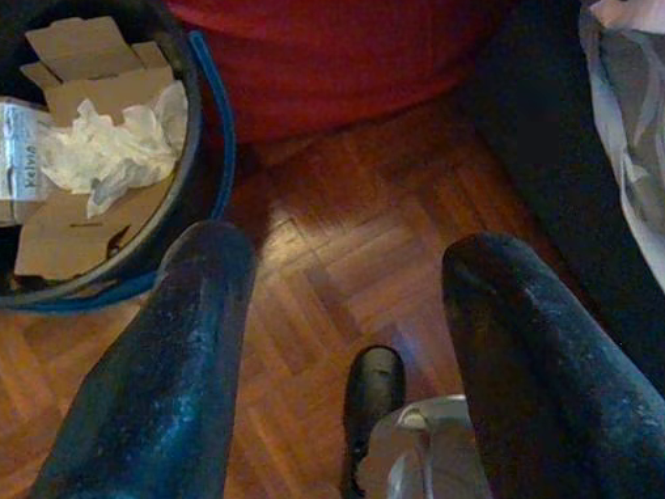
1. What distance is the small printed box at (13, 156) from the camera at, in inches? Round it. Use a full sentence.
The small printed box at (13, 156) has a depth from the camera of 20 inches.
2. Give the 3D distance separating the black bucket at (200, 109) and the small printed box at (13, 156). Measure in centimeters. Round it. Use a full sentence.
The Euclidean distance from the black bucket at (200, 109) to the small printed box at (13, 156) measures 25 centimeters.
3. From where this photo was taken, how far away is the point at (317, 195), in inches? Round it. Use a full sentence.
From the lens, the point at (317, 195) is about 27 inches away.
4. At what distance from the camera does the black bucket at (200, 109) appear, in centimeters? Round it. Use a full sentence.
From where the picture was taken, the black bucket at (200, 109) is about 40 centimeters away.
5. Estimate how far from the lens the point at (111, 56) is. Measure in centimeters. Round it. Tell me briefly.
The point at (111, 56) is at a depth of 49 centimeters.
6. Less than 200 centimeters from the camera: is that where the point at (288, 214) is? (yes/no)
Yes
